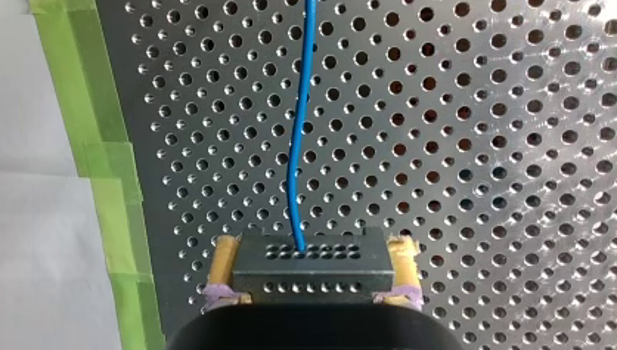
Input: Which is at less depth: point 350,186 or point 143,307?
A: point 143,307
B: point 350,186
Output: B
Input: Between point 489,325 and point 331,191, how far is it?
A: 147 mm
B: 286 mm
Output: A
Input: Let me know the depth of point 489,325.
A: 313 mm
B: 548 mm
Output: A
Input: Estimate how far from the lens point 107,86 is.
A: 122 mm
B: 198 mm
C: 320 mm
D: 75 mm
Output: C
